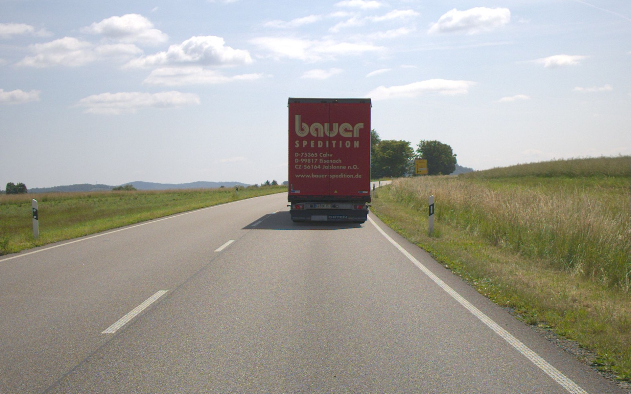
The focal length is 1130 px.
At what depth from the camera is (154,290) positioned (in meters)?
15.0

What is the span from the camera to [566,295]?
14.5 metres

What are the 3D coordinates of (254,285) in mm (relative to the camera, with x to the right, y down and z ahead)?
(-819, 1270, 15615)

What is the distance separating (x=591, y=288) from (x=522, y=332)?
4711mm

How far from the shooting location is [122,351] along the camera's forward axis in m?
9.76

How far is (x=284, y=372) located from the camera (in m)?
8.79

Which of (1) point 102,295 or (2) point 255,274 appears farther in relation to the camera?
(2) point 255,274

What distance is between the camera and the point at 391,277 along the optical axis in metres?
17.2

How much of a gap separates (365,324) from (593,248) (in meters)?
7.55

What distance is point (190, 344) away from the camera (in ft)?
33.6

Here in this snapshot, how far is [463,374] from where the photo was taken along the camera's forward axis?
8.81 meters

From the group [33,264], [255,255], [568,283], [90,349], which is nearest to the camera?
[90,349]

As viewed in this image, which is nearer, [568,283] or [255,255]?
[568,283]

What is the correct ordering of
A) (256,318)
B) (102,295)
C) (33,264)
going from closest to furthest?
1. (256,318)
2. (102,295)
3. (33,264)

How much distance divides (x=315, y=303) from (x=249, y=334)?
2869 millimetres

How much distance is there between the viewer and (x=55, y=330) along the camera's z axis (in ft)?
36.4

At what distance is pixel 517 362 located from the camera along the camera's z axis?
374 inches

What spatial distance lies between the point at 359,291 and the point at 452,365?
18.9ft

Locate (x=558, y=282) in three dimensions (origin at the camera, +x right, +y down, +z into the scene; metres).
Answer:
(3.51, 1.28, 16.15)

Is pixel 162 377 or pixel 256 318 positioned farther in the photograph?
pixel 256 318

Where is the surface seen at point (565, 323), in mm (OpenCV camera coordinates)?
(2643, 1362, 11830)

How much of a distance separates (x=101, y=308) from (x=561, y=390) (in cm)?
641

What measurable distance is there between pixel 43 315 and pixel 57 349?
2.51m
